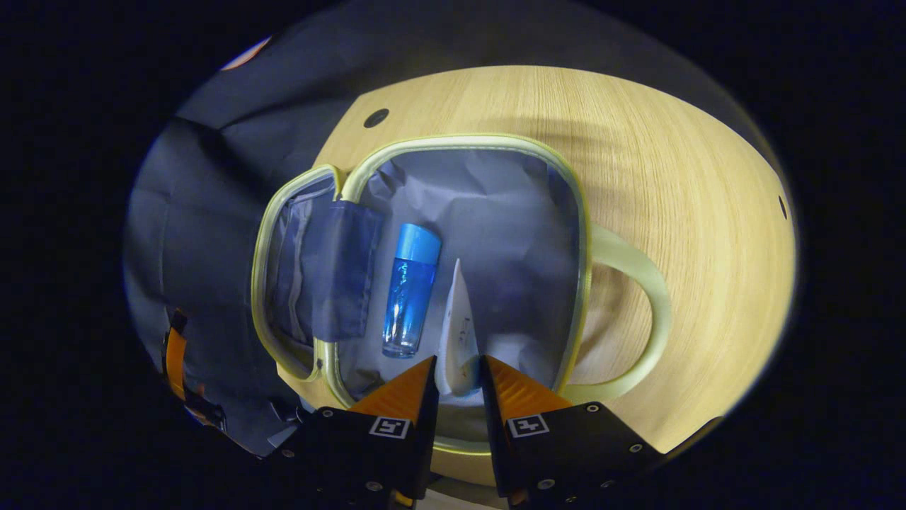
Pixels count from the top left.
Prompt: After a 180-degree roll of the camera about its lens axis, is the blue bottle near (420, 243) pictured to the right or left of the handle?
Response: Right

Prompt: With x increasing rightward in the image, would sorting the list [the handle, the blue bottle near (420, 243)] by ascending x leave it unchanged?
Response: No

